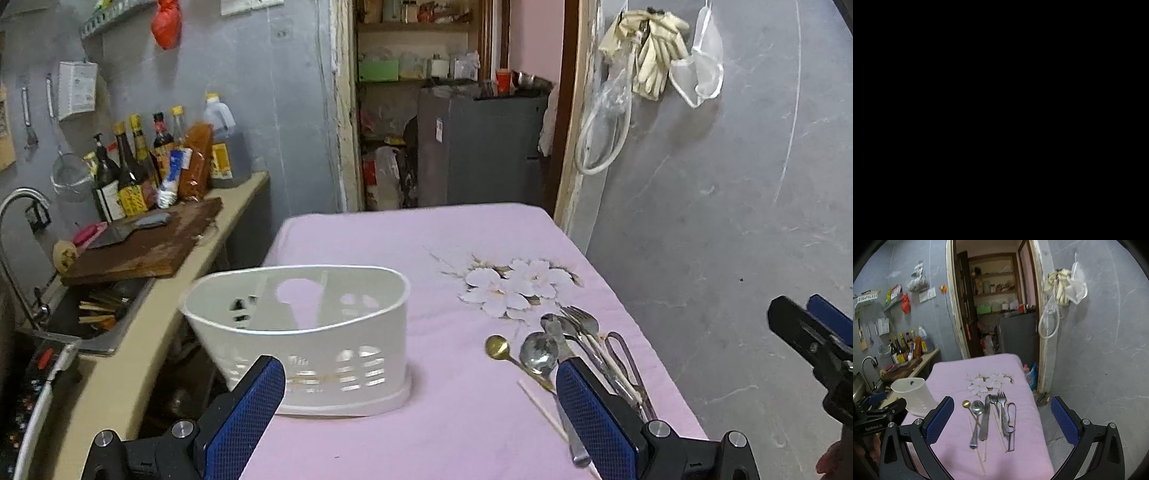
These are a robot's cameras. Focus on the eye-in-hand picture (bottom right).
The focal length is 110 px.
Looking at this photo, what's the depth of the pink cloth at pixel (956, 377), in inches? 19.8in
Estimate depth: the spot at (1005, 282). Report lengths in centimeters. 174.7cm
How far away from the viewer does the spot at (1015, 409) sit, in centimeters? 31.4cm
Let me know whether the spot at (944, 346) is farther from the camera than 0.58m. Yes
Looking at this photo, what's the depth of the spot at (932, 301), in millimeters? 698mm
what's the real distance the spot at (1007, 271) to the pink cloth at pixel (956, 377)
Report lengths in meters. 2.062m
